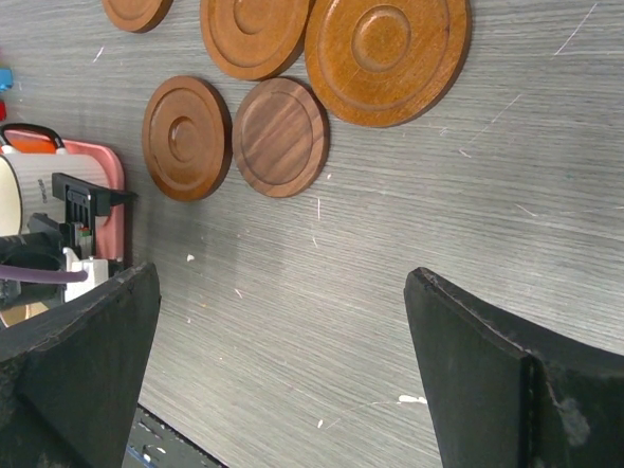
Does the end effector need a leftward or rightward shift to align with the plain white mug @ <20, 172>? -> left
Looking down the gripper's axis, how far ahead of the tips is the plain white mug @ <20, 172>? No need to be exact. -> 22 cm
